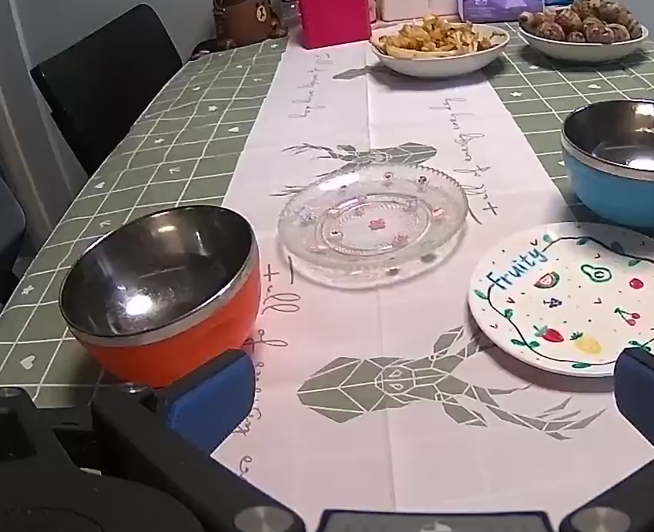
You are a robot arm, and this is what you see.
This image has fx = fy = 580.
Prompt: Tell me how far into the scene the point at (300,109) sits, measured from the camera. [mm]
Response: Roughly 713 millimeters.

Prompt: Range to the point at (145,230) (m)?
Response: Maybe 0.384 meters.

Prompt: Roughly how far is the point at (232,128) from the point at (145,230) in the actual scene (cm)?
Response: Estimated: 34.7 centimeters.

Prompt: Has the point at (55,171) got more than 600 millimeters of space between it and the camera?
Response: yes

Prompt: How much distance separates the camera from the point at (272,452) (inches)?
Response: I'd estimate 11.8 inches.

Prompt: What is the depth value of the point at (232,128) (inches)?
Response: The camera is 27.5 inches from the point at (232,128).

